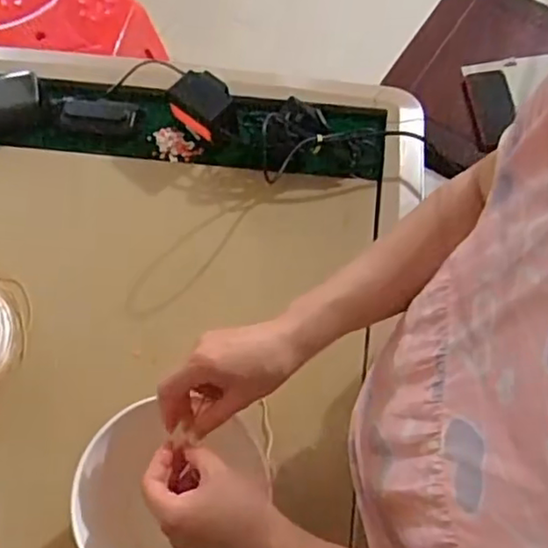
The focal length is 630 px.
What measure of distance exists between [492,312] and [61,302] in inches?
21.03

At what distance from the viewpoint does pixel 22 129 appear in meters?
0.808

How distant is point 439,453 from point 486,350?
0.249 ft

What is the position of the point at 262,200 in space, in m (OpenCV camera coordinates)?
(-0.015, -0.090, 0.771)

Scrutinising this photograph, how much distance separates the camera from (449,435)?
0.393 meters

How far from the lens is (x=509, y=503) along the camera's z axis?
329mm

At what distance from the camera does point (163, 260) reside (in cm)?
75.4

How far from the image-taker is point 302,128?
74.8 cm

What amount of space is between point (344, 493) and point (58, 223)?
46.0 cm

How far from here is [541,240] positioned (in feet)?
1.126

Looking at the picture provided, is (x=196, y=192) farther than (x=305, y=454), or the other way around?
(x=196, y=192)

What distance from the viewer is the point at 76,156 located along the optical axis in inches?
31.46

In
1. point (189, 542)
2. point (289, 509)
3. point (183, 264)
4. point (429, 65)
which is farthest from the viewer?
point (429, 65)

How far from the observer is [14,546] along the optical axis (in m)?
0.616

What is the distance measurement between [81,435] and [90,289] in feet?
0.572

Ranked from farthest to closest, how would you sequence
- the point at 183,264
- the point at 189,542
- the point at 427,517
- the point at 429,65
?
the point at 429,65, the point at 183,264, the point at 189,542, the point at 427,517

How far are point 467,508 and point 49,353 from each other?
515mm

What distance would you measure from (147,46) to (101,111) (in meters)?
0.409

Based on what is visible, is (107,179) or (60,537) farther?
(107,179)

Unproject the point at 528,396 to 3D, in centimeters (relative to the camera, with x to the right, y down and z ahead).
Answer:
(13.6, 6.6, 33.6)

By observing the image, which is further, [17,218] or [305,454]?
[17,218]

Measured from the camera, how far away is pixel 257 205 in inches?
30.29

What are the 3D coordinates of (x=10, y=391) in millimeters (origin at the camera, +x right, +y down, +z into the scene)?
(-291, 130, 691)
